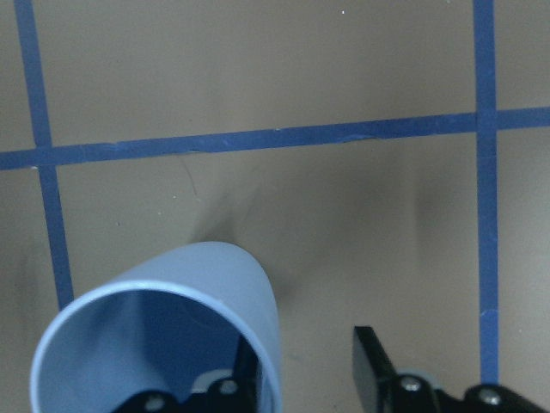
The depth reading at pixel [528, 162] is 20.2 cm.
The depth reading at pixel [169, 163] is 21.4 cm.
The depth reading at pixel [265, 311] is 15.6 cm.
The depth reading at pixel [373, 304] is 21.8 cm.
